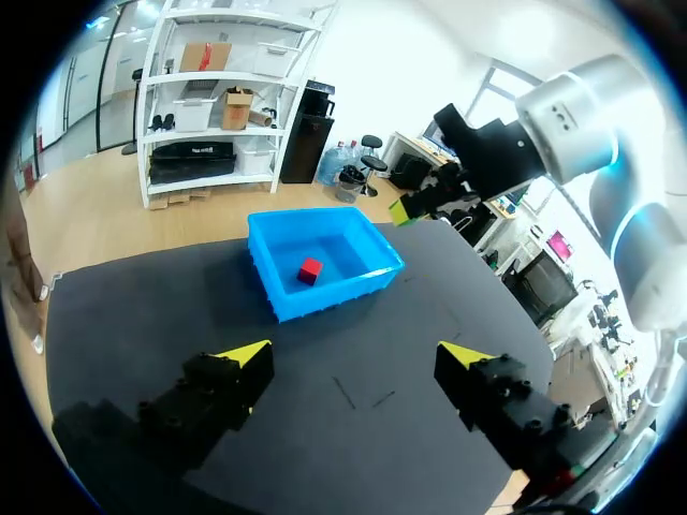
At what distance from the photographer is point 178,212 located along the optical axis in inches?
47.96

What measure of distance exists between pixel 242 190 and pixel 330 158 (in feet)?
2.939

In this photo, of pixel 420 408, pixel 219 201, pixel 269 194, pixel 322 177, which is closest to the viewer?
pixel 420 408

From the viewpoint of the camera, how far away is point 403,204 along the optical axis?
0.236 metres

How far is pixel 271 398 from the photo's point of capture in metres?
0.224

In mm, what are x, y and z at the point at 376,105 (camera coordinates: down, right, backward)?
(-1697, 244, -2014)

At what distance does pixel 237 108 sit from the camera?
1.028m

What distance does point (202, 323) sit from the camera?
9.84 inches

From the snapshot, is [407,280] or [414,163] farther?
[414,163]

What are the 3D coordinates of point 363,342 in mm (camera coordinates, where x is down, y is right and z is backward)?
(123, 15, -330)

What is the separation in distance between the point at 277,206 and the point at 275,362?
159.2cm

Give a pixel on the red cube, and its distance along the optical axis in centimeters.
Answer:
(309,270), 34.7 centimeters

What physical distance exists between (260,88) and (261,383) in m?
2.061

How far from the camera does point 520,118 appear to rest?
130mm

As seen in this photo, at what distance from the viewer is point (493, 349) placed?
0.423 m

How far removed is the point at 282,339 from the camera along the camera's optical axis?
286 millimetres

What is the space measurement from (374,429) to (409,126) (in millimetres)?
3035

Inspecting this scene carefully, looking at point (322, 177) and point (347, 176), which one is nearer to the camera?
point (347, 176)

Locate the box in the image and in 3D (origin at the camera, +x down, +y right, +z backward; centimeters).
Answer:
(280, 237), at (-4.4, -13.1, -38.9)
